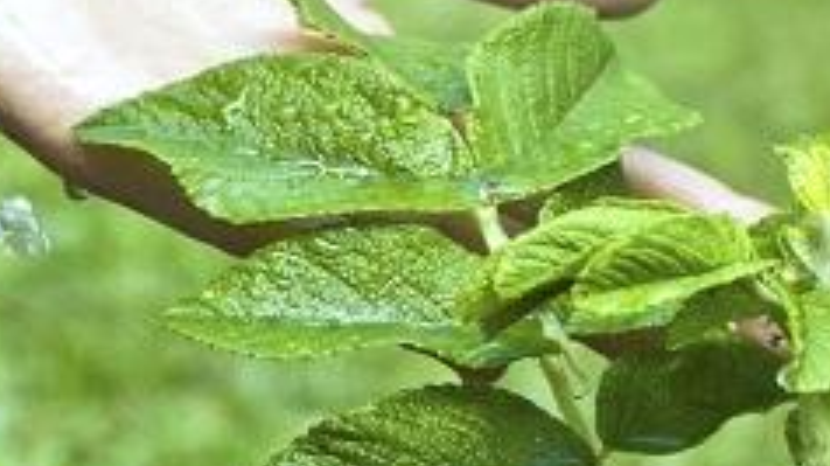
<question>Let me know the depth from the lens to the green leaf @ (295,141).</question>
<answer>Somewhere near 28.8 in.</answer>
